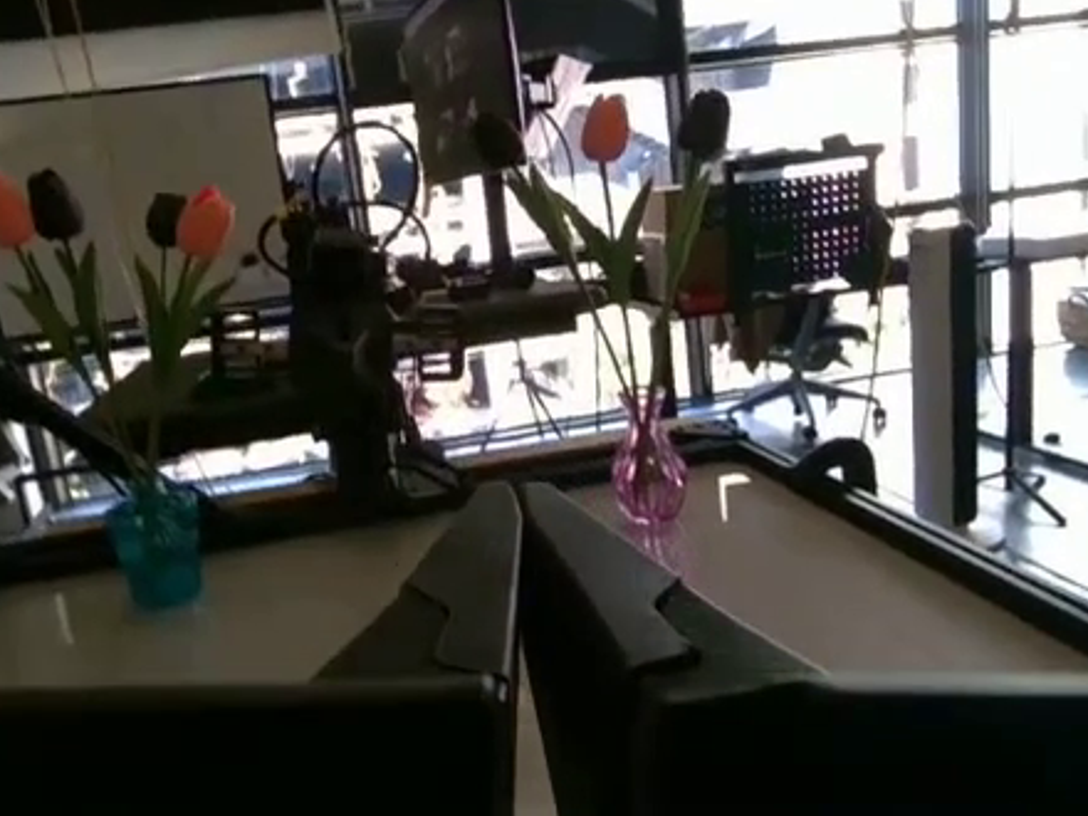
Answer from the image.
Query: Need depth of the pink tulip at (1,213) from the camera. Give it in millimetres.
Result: approximately 506 millimeters
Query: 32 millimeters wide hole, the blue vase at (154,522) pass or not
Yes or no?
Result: no
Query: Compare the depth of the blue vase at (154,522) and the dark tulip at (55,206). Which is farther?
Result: the blue vase
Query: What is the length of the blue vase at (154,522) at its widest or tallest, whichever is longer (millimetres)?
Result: approximately 95 millimeters
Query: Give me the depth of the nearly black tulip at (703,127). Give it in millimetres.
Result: approximately 572 millimeters
